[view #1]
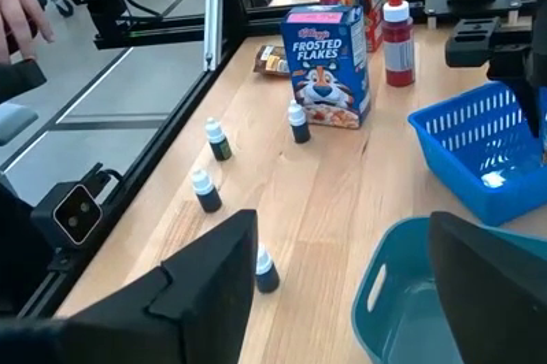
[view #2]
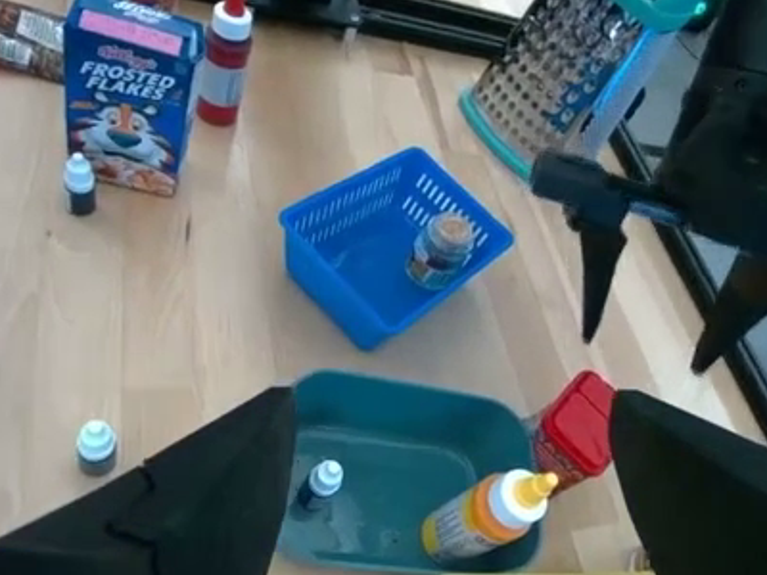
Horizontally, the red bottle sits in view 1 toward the right.
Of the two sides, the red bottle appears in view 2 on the left.
